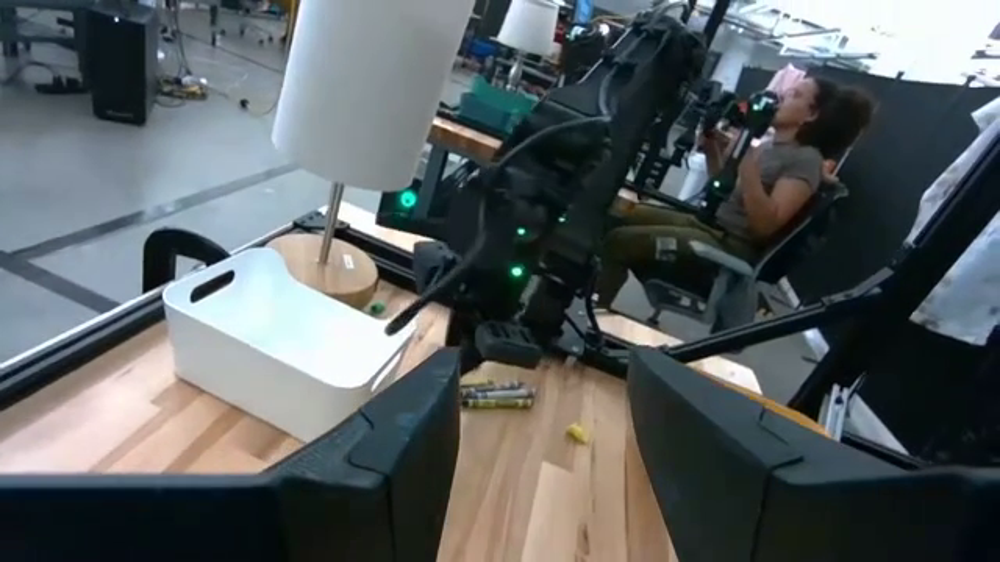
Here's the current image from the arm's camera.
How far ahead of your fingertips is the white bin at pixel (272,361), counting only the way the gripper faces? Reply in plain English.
The approach-axis offset between the TCP and the white bin at pixel (272,361) is 26 centimetres.
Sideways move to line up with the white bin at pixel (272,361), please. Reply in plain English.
Measured left/right from the fingertips, the white bin at pixel (272,361) sits 20 centimetres left.
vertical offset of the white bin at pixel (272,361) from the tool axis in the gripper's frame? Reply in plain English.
The gripper's vertical error to the white bin at pixel (272,361), expressed in its own frame, is 14 centimetres down.
